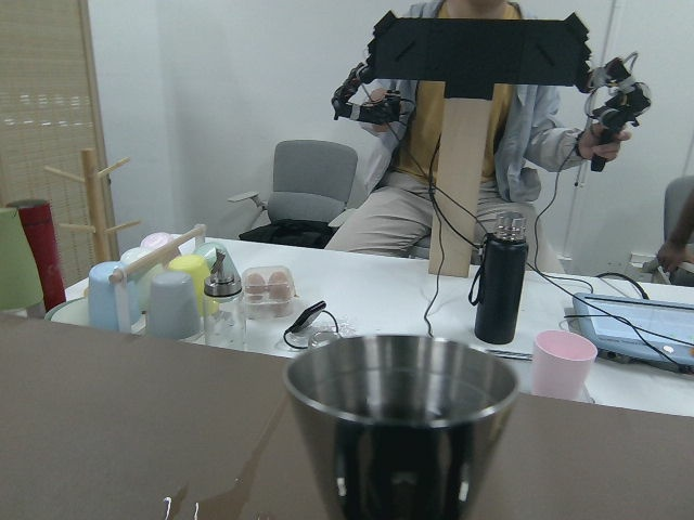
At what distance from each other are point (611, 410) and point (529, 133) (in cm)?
107.0

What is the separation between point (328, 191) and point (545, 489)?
79.48 inches

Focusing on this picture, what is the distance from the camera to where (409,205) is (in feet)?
4.842

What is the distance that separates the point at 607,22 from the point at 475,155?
4.748ft

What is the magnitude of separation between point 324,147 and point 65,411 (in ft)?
6.366

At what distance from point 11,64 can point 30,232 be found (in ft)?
3.134

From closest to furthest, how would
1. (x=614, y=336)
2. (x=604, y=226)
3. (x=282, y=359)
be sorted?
(x=282, y=359) < (x=614, y=336) < (x=604, y=226)

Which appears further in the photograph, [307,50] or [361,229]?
[307,50]

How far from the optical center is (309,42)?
2331mm

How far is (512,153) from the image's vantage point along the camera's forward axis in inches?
57.24

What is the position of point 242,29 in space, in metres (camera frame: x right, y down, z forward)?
(-0.494, -1.097, 2.368)

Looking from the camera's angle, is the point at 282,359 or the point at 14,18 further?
the point at 14,18

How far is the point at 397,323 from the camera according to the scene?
95.3cm

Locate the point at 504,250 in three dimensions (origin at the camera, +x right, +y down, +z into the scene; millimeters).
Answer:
(259, -20, 831)

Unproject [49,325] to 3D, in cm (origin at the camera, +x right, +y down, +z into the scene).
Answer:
(-41.0, 8.6, 69.2)

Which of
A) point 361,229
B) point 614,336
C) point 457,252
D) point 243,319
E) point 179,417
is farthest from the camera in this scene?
point 361,229

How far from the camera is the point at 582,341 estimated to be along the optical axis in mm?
654

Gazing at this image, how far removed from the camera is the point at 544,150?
139.9 cm

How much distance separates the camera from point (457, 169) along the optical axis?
109.4 centimetres

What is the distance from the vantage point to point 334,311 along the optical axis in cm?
98.8

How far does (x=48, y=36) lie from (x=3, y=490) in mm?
1566

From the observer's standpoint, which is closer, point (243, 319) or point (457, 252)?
point (243, 319)

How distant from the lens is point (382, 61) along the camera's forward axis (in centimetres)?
106.7
